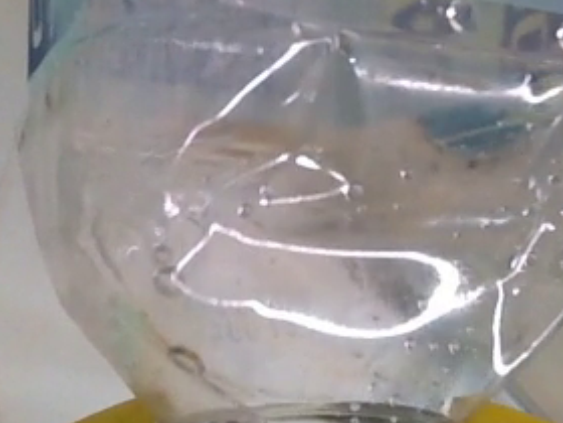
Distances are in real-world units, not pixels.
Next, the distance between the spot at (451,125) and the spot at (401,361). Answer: 2.1 centimeters.
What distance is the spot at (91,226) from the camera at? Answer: 7.0 centimeters.
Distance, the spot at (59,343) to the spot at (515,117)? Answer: 44.5 centimeters.
